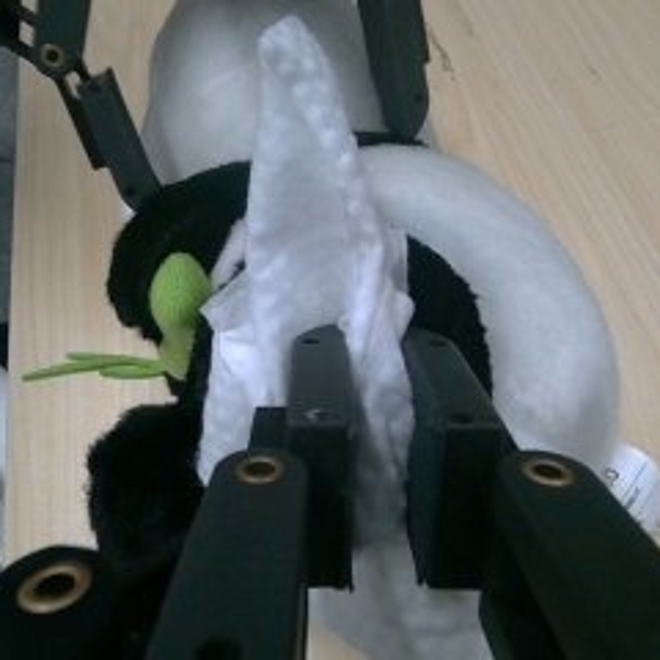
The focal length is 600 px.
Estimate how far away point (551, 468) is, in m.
0.07
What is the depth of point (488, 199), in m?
0.14
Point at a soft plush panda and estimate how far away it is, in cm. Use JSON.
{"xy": [460, 265], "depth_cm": 13.1}
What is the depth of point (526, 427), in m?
0.10
